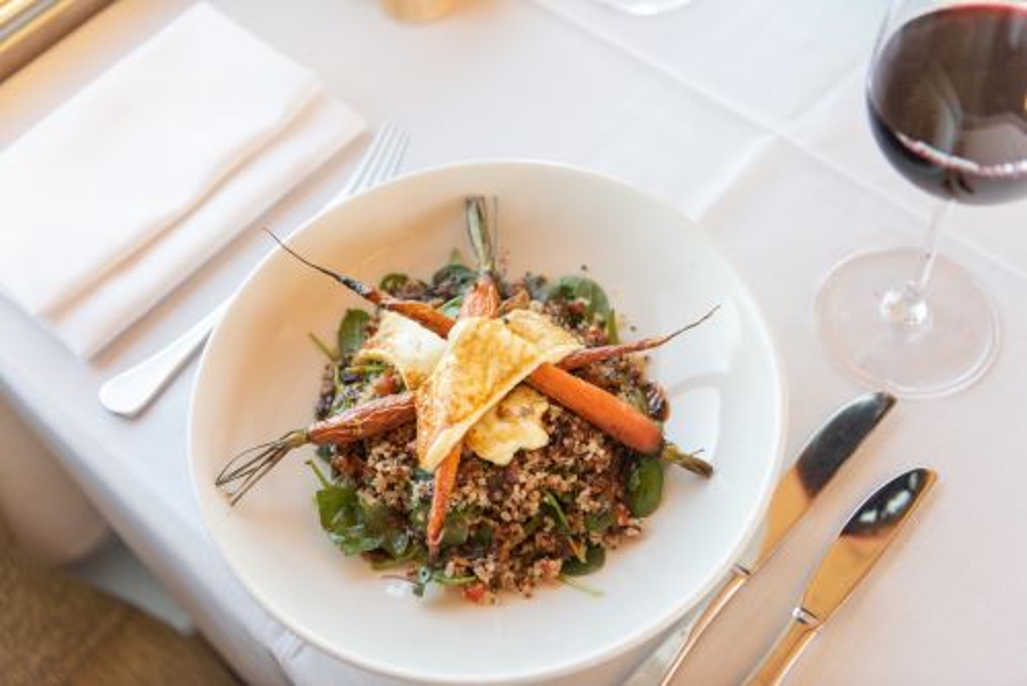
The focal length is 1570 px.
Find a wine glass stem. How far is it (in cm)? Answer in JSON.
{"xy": [913, 290], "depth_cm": 65.7}
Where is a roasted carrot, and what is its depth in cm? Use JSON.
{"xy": [543, 372], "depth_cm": 58.9}
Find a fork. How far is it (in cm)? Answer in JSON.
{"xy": [185, 348], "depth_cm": 66.3}
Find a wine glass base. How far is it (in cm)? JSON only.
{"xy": [902, 346], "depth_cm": 65.7}
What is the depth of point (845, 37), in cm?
74.9
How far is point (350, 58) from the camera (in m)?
0.77
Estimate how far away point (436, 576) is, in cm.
57.6
